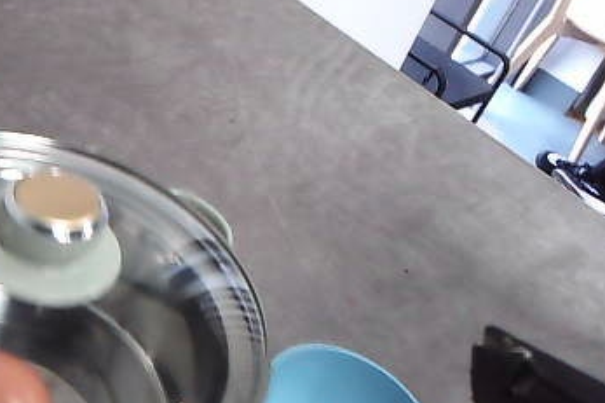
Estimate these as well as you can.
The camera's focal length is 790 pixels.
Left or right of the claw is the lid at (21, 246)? left
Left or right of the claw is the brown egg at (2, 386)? left
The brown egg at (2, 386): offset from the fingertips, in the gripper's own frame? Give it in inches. 4.1in left, 6.1in down, 8.7in forward
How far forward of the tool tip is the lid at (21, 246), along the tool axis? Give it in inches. 7.8in
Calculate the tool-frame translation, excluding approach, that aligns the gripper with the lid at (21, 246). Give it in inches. 3.2in left, 2.7in down
